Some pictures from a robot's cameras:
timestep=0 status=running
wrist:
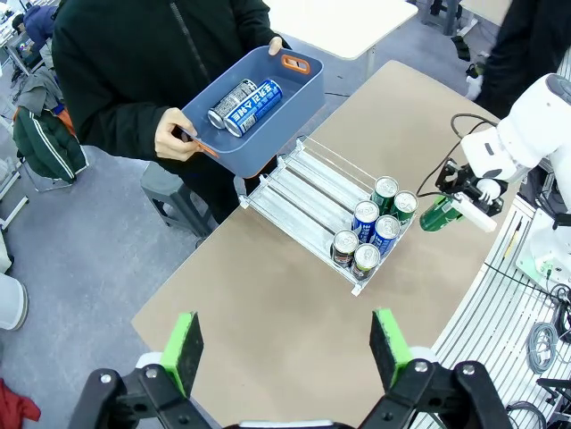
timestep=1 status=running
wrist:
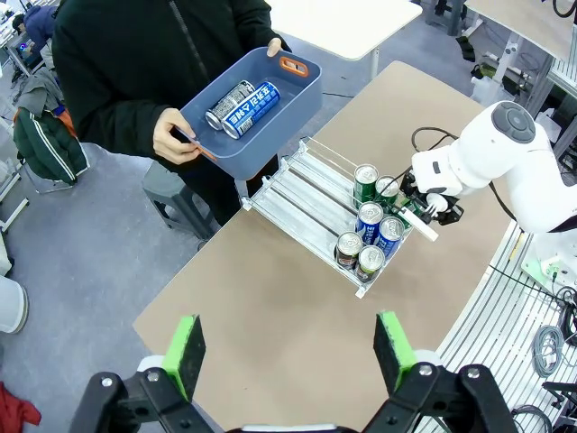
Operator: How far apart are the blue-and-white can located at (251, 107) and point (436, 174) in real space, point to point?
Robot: Around 15.2 inches.
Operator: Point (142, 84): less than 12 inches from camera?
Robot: No.
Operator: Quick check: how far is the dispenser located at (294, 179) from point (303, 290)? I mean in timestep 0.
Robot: Around 11.8 inches.
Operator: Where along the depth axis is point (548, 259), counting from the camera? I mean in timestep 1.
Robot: Around 29.4 inches.
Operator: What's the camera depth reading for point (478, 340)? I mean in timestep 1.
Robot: Around 29.3 inches.
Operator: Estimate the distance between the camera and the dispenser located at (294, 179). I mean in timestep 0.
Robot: Around 33.6 inches.
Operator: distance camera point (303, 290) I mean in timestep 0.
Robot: Around 28.8 inches.
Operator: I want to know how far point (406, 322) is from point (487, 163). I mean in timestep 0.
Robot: Around 16.9 inches.
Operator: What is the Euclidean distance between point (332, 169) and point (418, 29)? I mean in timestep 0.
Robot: Around 101.6 inches.
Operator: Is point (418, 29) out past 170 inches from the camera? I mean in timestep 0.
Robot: No.
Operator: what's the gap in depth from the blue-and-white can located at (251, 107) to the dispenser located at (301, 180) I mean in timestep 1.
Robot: Around 8.5 inches.
